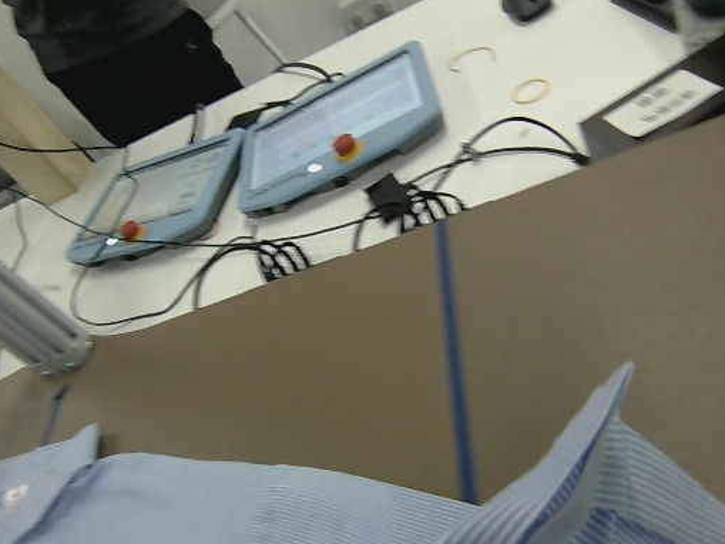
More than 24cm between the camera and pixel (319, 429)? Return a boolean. True
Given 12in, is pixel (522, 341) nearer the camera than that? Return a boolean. False
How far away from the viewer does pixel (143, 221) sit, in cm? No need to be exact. 100cm, roughly.
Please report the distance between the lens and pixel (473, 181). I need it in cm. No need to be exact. It's 74cm away.
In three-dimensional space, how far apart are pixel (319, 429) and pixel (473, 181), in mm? ~380mm
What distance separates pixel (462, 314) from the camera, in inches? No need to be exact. Roughly 19in from the viewpoint.
